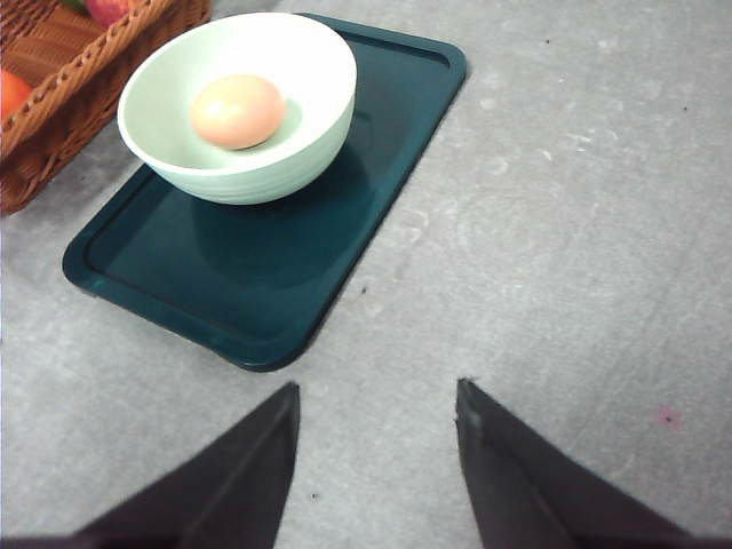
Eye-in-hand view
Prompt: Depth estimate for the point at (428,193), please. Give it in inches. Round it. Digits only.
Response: 12

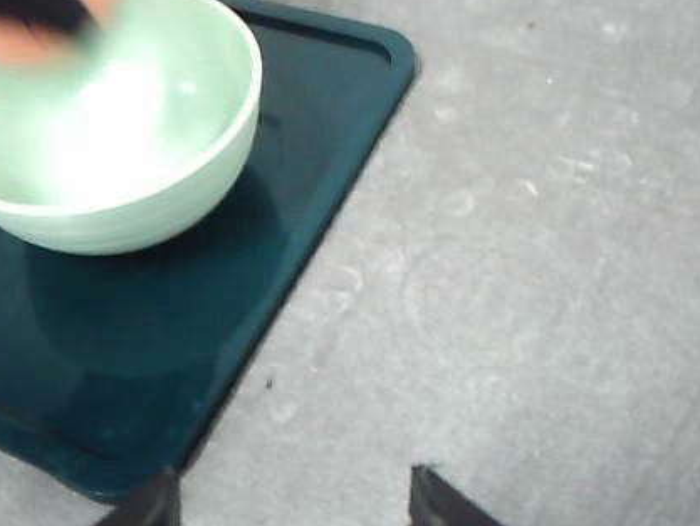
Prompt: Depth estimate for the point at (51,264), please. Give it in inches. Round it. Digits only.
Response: 13

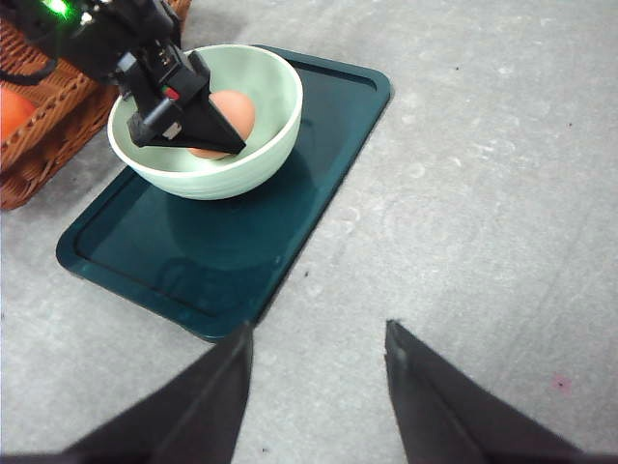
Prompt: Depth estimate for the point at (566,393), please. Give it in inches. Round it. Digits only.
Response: 9

